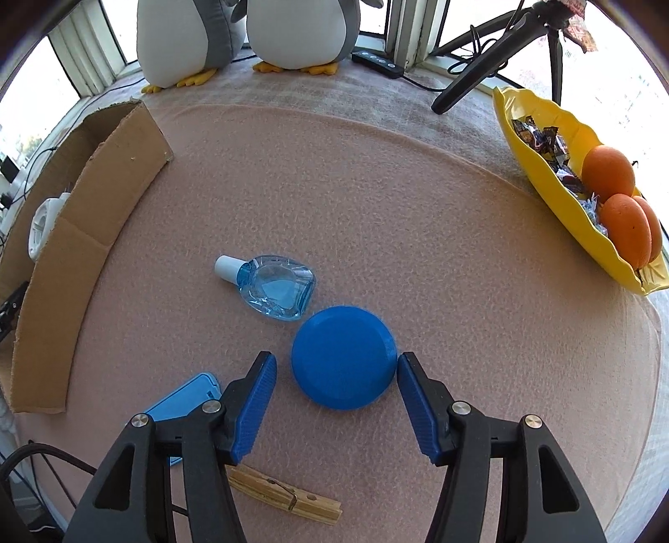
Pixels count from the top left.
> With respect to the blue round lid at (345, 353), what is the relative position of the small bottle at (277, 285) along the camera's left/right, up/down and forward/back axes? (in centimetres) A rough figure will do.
left: 3cm / up: 3cm / forward: 1cm
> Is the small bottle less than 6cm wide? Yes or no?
yes
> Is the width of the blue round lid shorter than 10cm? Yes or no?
yes
